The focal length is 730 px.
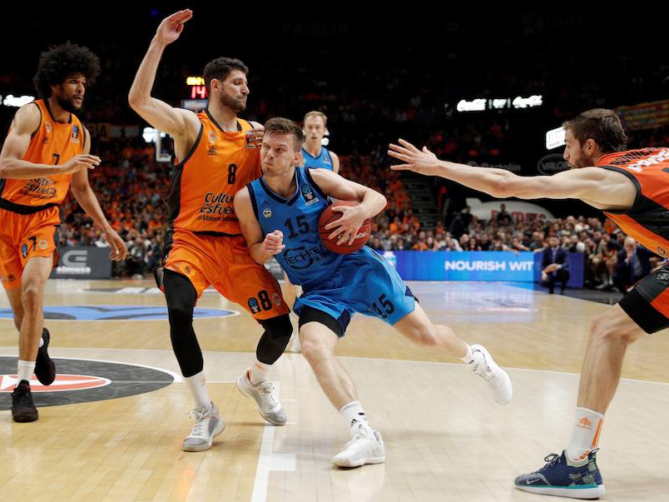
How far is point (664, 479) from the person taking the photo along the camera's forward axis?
350 cm

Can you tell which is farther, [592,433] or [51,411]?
[51,411]

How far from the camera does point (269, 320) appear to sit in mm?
4380

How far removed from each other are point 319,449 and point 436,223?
26.5m

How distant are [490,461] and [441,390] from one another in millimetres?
1944

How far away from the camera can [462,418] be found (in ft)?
15.6

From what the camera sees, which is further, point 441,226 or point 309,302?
point 441,226

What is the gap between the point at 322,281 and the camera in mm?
4347

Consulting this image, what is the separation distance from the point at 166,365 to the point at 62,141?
232cm

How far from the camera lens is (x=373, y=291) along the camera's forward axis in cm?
429

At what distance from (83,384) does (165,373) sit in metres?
0.74

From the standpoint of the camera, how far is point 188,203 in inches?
174

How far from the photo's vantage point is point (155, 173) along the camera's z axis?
30.1 metres

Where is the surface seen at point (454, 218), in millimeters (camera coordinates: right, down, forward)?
(4341, -1172, 26546)

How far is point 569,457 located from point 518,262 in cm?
1895

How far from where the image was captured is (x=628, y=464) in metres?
3.77

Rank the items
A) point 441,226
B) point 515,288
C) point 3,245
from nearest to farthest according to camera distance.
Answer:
point 3,245
point 515,288
point 441,226

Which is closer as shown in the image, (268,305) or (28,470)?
(28,470)

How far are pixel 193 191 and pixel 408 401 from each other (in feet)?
7.16

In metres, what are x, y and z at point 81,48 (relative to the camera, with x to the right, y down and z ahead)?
(-1.83, -1.47, 5.31)

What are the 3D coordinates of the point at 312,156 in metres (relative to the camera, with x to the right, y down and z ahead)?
(-0.24, -1.03, 7.98)

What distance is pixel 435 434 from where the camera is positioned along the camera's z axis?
14.3ft

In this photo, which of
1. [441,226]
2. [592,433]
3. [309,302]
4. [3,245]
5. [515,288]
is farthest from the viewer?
[441,226]
